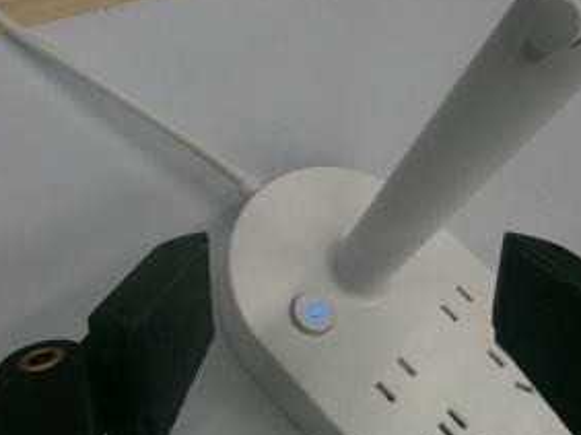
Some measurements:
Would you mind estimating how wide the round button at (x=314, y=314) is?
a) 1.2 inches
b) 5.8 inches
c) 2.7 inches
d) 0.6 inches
d
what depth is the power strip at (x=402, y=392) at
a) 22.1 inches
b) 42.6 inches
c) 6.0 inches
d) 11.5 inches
c
